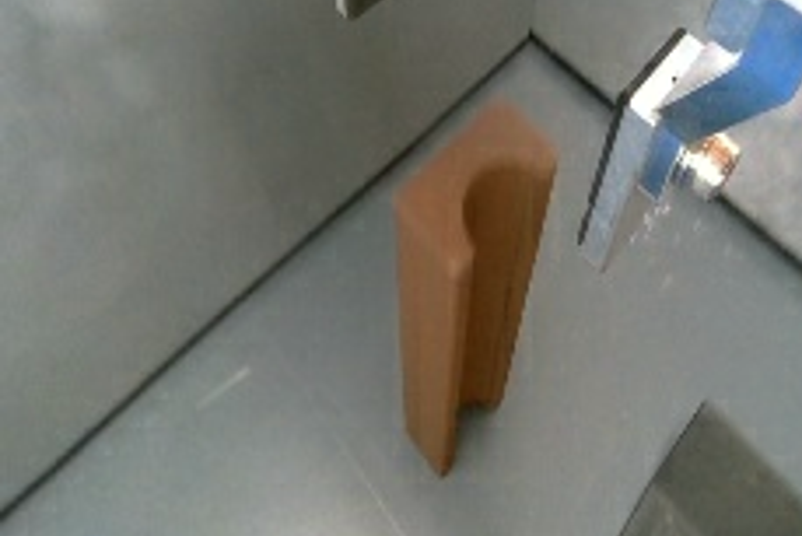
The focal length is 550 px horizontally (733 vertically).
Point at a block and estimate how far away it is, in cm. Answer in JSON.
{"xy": [446, 348], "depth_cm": 18.7}
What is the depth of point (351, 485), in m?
0.273
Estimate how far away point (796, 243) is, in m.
0.328
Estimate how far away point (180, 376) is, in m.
0.297
